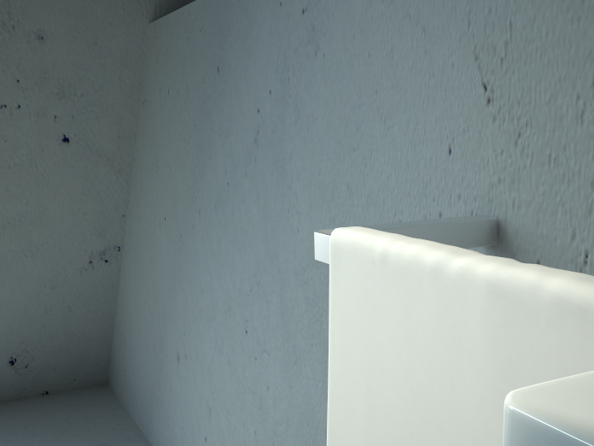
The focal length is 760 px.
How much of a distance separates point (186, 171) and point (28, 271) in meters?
0.87

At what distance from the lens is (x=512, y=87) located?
2.49 feet

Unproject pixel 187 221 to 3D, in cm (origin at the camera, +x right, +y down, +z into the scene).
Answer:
(-26, 0, 178)

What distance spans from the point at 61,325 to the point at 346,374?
6.81ft

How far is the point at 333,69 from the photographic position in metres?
1.09

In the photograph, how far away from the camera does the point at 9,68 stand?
6.12ft

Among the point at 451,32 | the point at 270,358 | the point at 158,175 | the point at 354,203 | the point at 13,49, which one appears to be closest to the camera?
the point at 451,32

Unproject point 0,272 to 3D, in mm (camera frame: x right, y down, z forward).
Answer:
(-907, 153, 2305)

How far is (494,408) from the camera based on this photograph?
0.50m

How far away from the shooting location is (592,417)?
19 centimetres

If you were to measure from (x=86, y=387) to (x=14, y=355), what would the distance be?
1.20 feet

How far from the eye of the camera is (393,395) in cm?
62

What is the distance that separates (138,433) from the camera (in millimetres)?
2412

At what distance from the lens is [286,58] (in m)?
1.22

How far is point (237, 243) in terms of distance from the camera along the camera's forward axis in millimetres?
1491

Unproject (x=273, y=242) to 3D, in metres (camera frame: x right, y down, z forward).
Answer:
(-0.04, 0.03, 1.33)

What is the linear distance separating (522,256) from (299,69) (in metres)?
0.55

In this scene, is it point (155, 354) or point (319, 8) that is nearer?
point (319, 8)

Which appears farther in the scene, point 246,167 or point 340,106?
point 246,167

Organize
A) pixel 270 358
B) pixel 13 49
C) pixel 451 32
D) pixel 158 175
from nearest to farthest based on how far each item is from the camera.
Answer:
pixel 451 32
pixel 270 358
pixel 13 49
pixel 158 175

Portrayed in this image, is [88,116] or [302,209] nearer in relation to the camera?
[302,209]

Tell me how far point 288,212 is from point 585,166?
0.65m

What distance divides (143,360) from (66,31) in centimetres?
100
